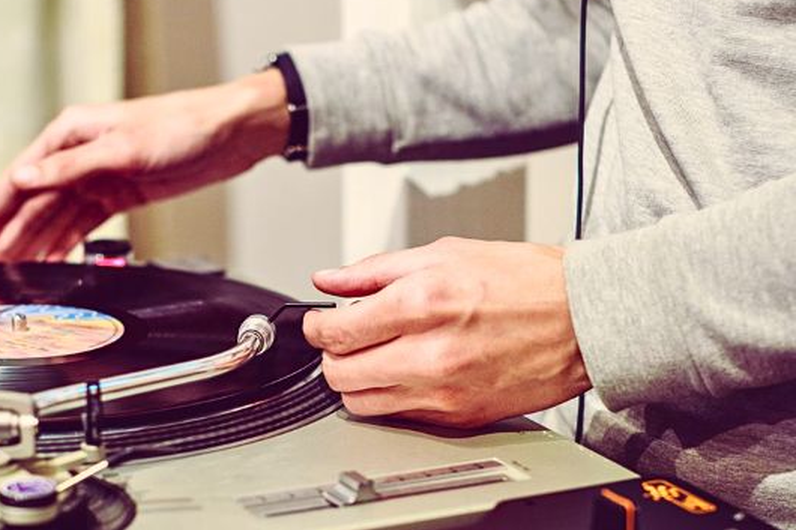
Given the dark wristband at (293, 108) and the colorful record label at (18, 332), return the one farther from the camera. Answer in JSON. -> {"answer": "dark wristband"}
